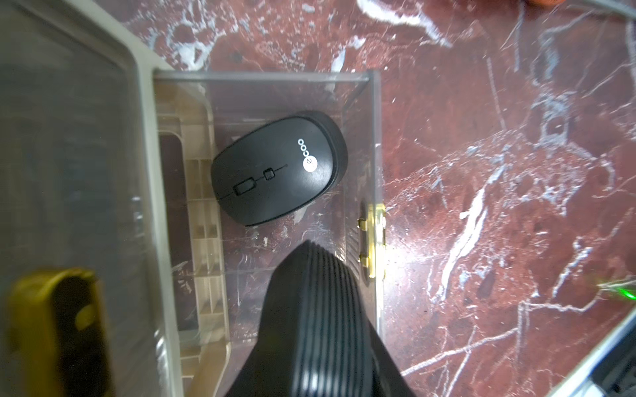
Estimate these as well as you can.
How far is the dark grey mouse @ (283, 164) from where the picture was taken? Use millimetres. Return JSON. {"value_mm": 144}
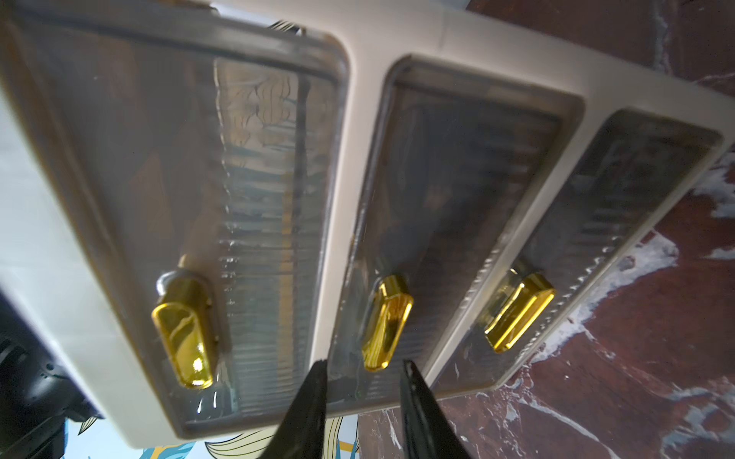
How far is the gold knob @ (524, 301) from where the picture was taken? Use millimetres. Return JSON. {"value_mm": 125}
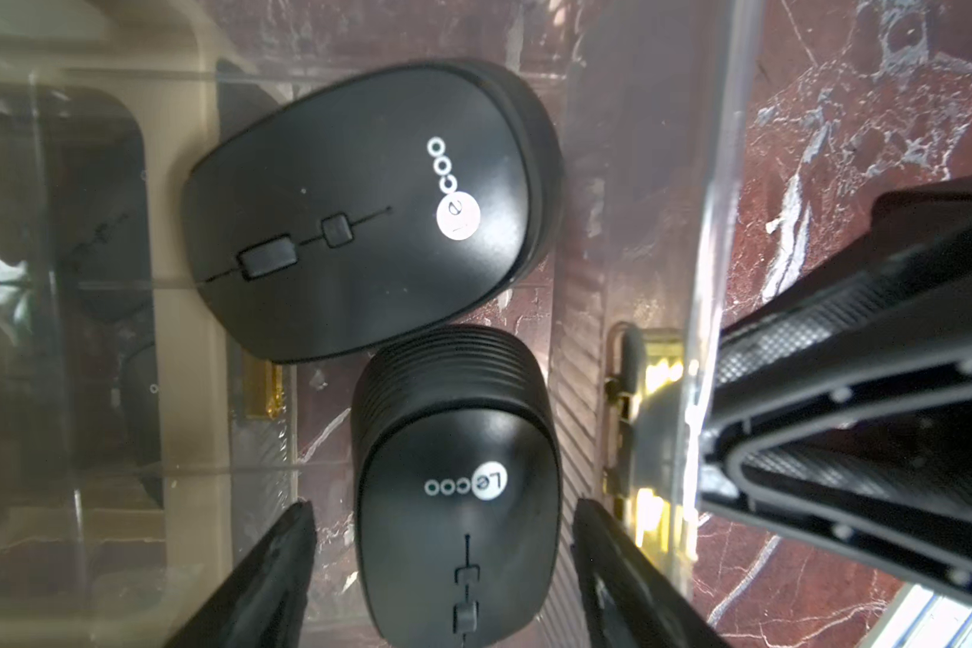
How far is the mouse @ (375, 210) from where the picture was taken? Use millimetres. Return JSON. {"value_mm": 89}
